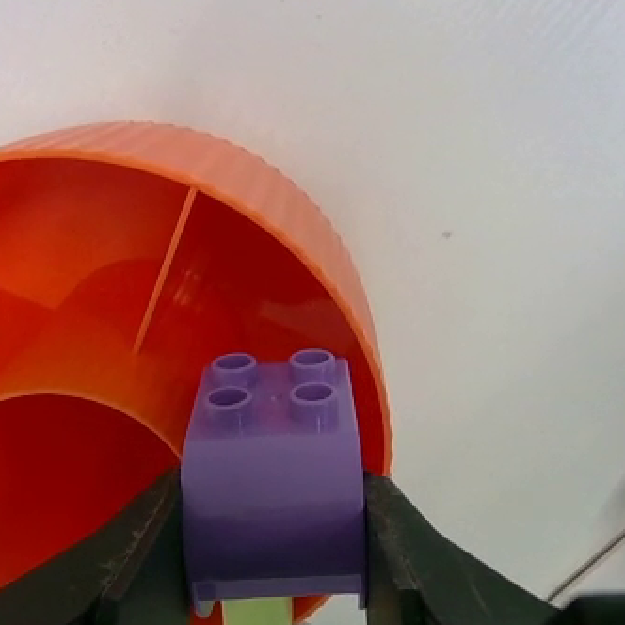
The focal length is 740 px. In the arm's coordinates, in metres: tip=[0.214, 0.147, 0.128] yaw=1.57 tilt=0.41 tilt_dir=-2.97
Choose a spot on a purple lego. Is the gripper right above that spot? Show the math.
Purple lego: pixel (272, 458)
Going straight down, the gripper lands at: (280, 493)
Offset right in the image ≈ 0.000 m
Offset up in the image ≈ 0.014 m
Image right, in the arm's axes = (cos(yaw), sin(yaw)) = (cos(1.57), sin(1.57)) = (0.001, 1.000)
Image up, in the arm's axes = (-sin(yaw), cos(yaw)) = (-1.000, 0.001)
Move = offset right × image right + offset up × image up = 0.000 × (0.001, 1.000) + 0.014 × (-1.000, 0.001) = (-0.014, 0.000) m
Target = tip + move = (0.214, 0.147) + (-0.014, 0.000) = (0.200, 0.147) m
Distance to move = √((-0.014)² + 0.000²) = 0.014 m
Lined up (within 0.02 m)? 0.014 < 0.02, so yes
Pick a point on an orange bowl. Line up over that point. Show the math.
Orange bowl: pixel (16, 324)
Going straight down, the gripper lands at: (280, 493)
Offset right in the image ≈ -0.090 m
Offset up in the image ≈ 0.005 m
Image right, in the arm's axes = (cos(yaw), sin(yaw)) = (cos(1.57), sin(1.57)) = (0.001, 1.000)
Image up, in the arm's axes = (-sin(yaw), cos(yaw)) = (-1.000, 0.001)
Move = offset right × image right + offset up × image up = -0.090 × (0.001, 1.000) + 0.005 × (-1.000, 0.001) = (-0.005, -0.090) m
Target = tip + move = (0.214, 0.147) + (-0.005, -0.090) = (0.209, 0.057) m
Distance to move = √((-0.005)² + (-0.090)²) = 0.090 m
Lined up before the move (within 0.02 m)? 0.090 ≥ 0.02, so no
